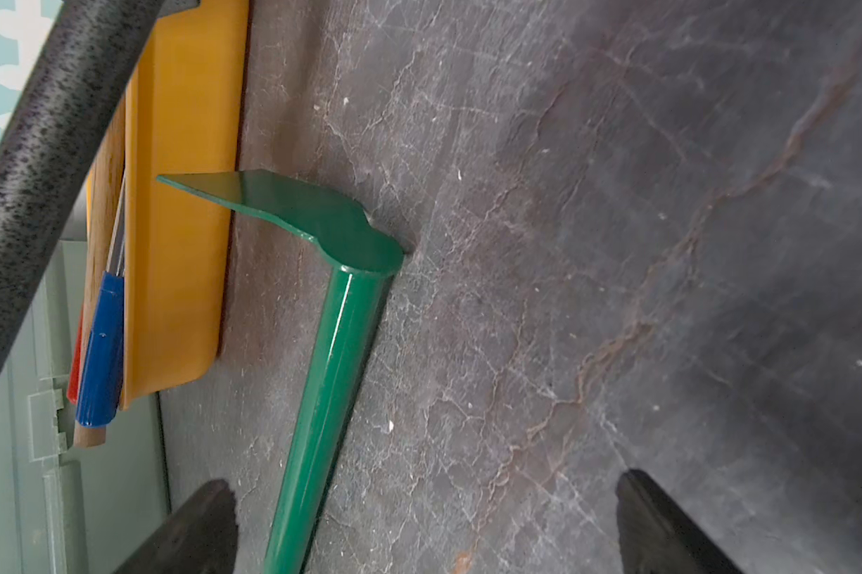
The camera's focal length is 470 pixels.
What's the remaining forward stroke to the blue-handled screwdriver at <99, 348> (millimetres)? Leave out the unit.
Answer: 214
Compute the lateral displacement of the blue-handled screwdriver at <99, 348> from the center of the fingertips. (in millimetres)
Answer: left: 238
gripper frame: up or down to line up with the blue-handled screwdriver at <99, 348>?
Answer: down
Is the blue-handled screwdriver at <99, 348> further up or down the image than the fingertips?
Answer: up
